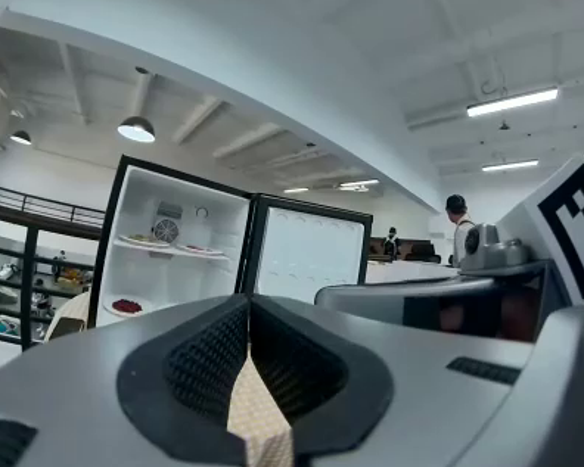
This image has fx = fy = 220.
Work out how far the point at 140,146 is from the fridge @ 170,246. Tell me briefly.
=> Best guess: 17.7 feet.
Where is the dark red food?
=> On a plate in the fridge
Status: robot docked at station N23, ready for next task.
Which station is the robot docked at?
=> Station N23
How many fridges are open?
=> One
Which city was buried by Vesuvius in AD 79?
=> Pompeii was buried when Mount Vesuvius erupted in AD 79.
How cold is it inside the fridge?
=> I can't tell its temperature from the photo.
